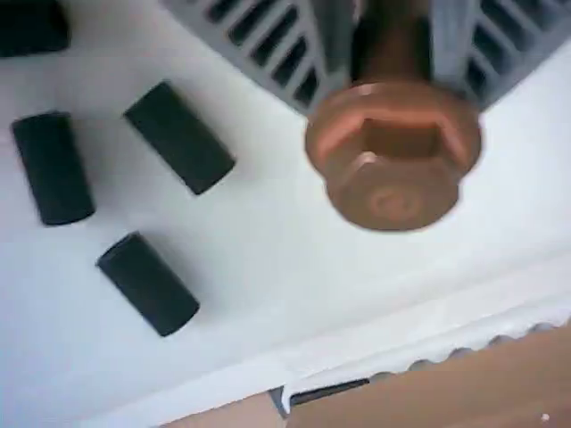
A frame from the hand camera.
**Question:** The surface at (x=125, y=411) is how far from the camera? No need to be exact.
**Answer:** 23 cm.

